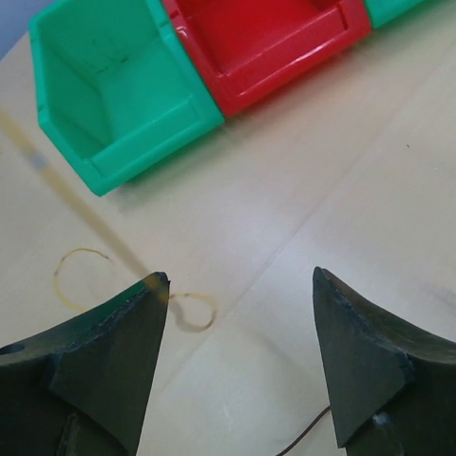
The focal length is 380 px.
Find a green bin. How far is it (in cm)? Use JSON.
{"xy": [124, 99], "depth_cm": 36.7}
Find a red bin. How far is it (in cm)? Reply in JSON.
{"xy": [275, 51], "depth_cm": 26.2}
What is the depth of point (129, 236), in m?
0.31
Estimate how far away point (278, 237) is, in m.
0.26
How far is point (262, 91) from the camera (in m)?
0.27
